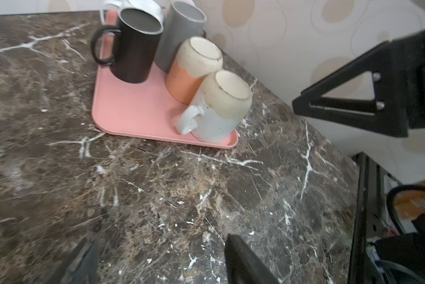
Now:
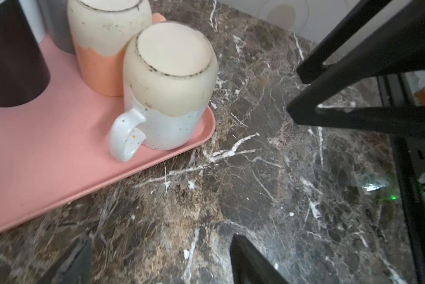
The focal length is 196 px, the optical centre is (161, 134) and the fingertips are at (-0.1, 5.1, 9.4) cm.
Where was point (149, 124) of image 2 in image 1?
[204, 118]
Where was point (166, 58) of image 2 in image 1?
[228, 86]
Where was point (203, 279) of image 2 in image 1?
[207, 214]
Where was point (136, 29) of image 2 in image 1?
[213, 70]
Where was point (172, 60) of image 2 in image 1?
[231, 88]
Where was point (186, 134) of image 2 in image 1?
[219, 136]
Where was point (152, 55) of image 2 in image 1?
[222, 82]
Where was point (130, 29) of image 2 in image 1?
[210, 69]
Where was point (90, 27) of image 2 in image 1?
[191, 59]
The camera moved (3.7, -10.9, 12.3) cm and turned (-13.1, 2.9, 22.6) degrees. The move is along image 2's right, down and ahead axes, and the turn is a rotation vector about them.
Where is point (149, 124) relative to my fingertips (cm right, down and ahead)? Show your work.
Match in image 1: (204, 118)
Lens distortion: small
Corrected for the turn = (204, 118) rotated by (13.1, -2.9, -22.6) degrees = (177, 58)
Disparity in y = 58 − 124 = -66 px
Pixels from centre = 58 − 134 = -76 px
Depth = (focal length × move down − pixels from centre × move ahead) ÷ disparity = (196 × (-10.9) − (-76) × 12.3) ÷ (-66) = (-2136.4 − (-934.8)) ÷ (-66) = -1201.6 ÷ (-66) = 18.2 cm
Right of the camera = (x − centre x) × depth ÷ focal length = (149 − 161) × 18.2 ÷ 196 = -1.1 cm
Down from the camera = (y − centre y) × depth ÷ focal length = (124 − 134) × 18.2 ÷ 196 = -0.9 cm
From the fingertips = (right, down, depth) − fingertips = (-1.1, -0.9, 18.2) − (-0.1, 5.1, 9.4) = (-1.0, -6.0, 8.8) cm
Between the fingers? no
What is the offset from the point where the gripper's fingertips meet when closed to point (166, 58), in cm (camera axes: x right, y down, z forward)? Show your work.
Match in image 1: (228, 86)
Lens distortion: small
Corrected for the turn = (228, 86) rotated by (13.1, -2.9, -22.6) degrees = (189, 14)
Disparity in y = 14 − 58 = -44 px
Pixels from centre = 14 − 134 = -120 px
Depth = (focal length × move down − pixels from centre × move ahead) ÷ disparity = (196 × (-10.9) − (-120) × 12.3) ÷ (-44) = (-2136.4 − (-1476)) ÷ (-44) = -660.4 ÷ (-44) = 15.0 cm
Right of the camera ≈ 0.4 cm
Down from the camera ≈ -5.4 cm
From the fingertips = (right, down, depth) − fingertips = (0.4, -5.4, 15.0) − (-0.1, 5.1, 9.4) = (0.5, -10.5, 5.6) cm
Between the fingers? no
